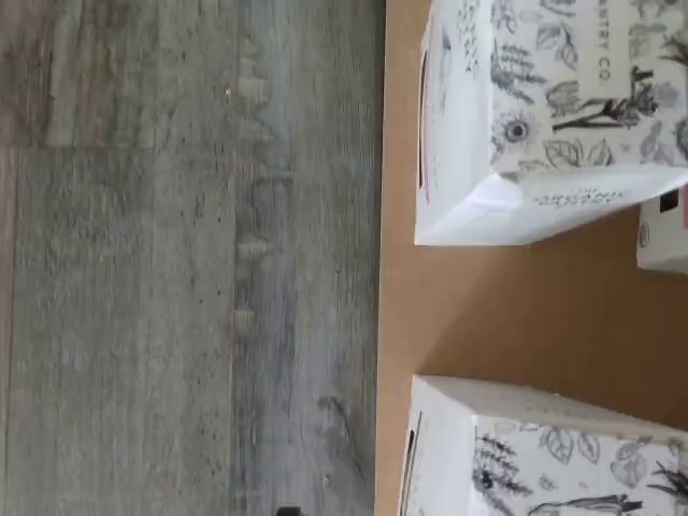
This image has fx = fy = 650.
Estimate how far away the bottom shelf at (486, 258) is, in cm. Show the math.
Actual size ≈ 14.2 cm
Opposite edges: (380, 257), (634, 260)
Size in the image = √((634 − 380)² + (260 − 257)²) = 254 px
Depth = focal length × actual size / size in the image = 650 × 14.2 / 254 = 36.3 cm
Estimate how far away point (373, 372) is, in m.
0.432
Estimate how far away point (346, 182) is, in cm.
44.1
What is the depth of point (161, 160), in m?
0.434
